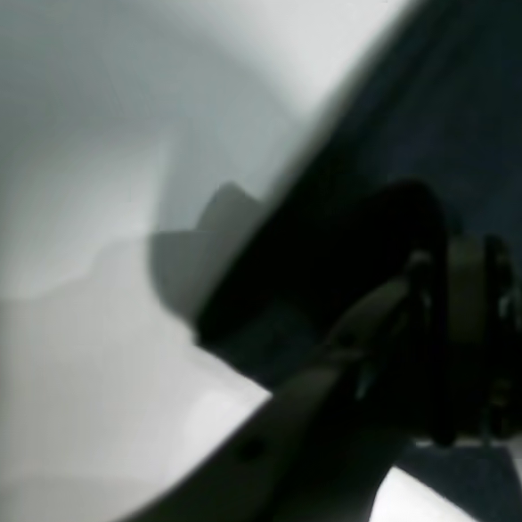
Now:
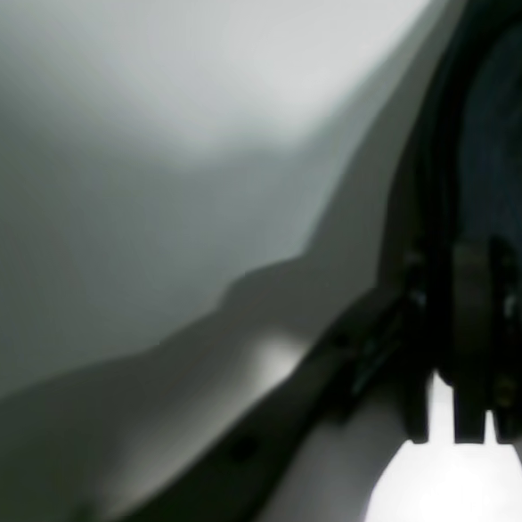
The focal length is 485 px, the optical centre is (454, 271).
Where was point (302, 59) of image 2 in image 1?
[109, 162]
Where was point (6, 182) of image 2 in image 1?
out of view
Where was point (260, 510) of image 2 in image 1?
on the gripper
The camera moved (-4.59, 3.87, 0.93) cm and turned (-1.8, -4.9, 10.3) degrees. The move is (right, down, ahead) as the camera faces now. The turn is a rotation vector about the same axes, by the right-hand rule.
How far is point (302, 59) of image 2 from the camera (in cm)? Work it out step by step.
Same point in image 1: (109, 162)
Lens distortion: small
With the camera's turn undone = (109, 162) rotated by (1.8, 4.9, -10.3) degrees = (152, 209)
Disparity in x = 152 - 302 = -150 px
Pixels from centre = 152 - 454 = -302 px
Depth = (focal length * move right - pixels from centre * move ahead) / disparity = (485 * (-4.59) - (-302) * 0.93) / (-150) = (-2226.15 - (-280.86)) / (-150) = -1945.29 / (-150) = 13.0 cm
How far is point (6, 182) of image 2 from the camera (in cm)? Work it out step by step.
Same point in image 1: out of view, so can't triangulate
Depth ~ 9.5 cm
